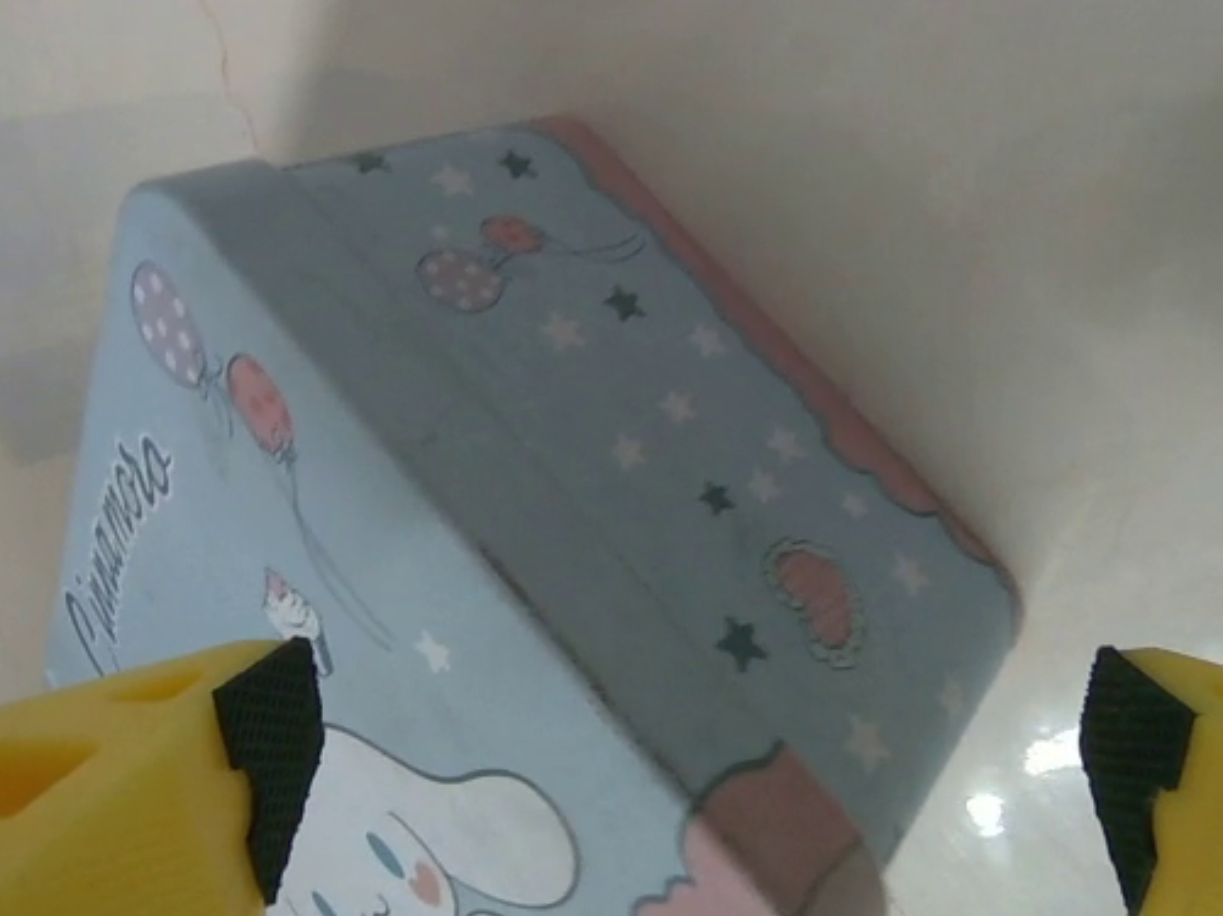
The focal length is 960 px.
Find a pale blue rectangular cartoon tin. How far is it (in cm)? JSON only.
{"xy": [435, 414], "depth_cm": 11.6}
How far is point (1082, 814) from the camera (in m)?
0.16
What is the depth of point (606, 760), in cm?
10.1
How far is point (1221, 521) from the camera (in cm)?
13.1
